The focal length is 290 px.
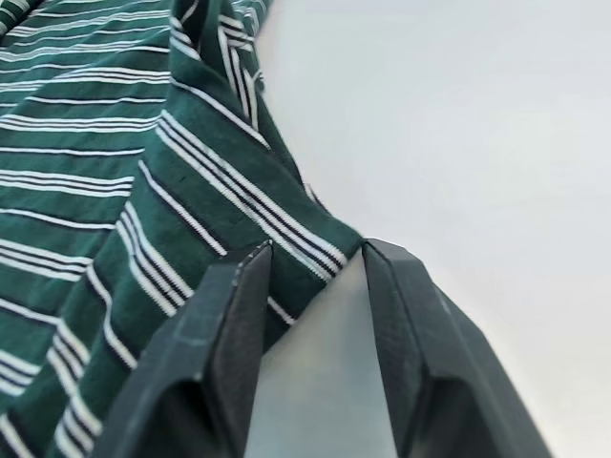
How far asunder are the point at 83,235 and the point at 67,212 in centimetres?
1.6

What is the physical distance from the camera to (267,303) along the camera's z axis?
9.7cm

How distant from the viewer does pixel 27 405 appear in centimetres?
9.2

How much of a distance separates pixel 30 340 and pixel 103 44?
182mm

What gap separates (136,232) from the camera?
0.343 ft

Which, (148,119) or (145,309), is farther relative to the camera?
(148,119)

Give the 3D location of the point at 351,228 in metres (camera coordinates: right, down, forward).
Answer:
(0.015, -0.004, 0.102)

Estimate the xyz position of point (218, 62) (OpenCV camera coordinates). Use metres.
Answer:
(-0.038, -0.075, 0.122)

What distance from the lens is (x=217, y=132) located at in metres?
0.111

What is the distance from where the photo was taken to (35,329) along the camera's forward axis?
103 mm

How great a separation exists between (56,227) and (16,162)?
0.190ft

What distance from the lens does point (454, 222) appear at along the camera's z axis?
0.341 feet

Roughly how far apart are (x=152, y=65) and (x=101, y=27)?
8.2cm

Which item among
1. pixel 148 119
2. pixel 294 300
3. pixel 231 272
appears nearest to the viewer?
pixel 231 272

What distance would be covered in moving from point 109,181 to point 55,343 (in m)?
0.068

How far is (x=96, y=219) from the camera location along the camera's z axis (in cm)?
12.0

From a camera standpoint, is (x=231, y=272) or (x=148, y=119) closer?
(x=231, y=272)

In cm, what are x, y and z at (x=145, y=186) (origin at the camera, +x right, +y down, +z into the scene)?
(-6.1, -2.0, 10.9)

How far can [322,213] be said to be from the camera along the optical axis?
0.344 feet

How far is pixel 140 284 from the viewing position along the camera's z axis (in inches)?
3.79

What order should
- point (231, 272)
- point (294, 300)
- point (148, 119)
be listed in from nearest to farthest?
point (231, 272) < point (294, 300) < point (148, 119)

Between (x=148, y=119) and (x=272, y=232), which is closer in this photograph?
(x=272, y=232)
